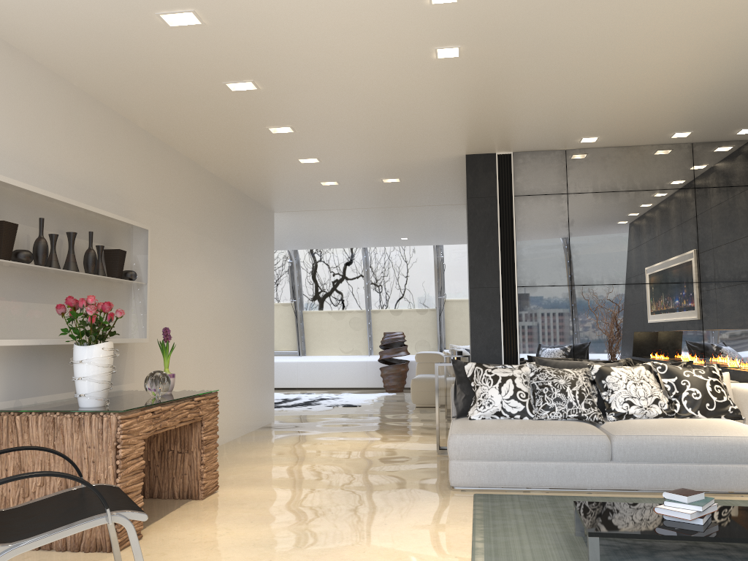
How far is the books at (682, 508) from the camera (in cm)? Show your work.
Opposite edges: (663, 496), (718, 507)
Real size ≈ 28.5 cm
Size in the image = sqrt((718 - 663)^2 + (507 - 496)^2) = 56 px
Focal length ≈ 650 px
Depth = focal length * real size / size in the image = 650 * 28.5 / 56 = 330.8 cm
